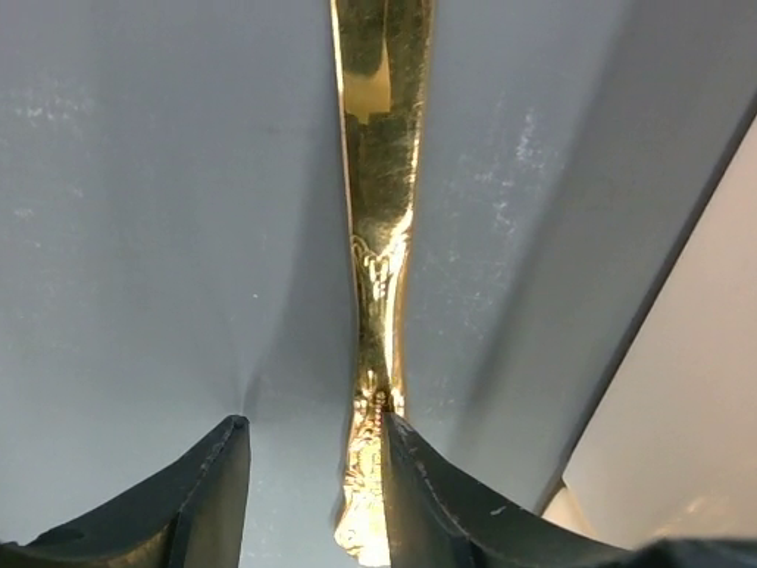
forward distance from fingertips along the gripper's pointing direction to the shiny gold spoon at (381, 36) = 3.4 centimetres.
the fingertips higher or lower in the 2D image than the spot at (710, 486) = Higher.
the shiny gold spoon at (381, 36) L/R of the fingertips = Right.
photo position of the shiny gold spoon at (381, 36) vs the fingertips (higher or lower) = Higher.
